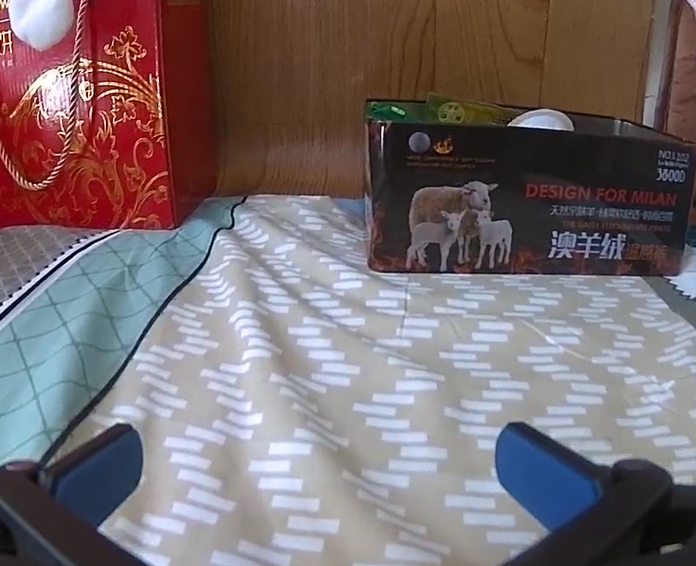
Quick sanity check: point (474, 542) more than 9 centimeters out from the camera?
Yes
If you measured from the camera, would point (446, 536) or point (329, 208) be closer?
point (446, 536)
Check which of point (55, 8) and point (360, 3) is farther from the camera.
point (360, 3)
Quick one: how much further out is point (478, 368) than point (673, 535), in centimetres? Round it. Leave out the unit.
15
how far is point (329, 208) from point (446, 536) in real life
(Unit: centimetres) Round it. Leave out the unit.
27
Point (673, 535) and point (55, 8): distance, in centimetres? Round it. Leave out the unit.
35
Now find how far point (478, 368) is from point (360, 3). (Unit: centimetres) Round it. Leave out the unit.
30
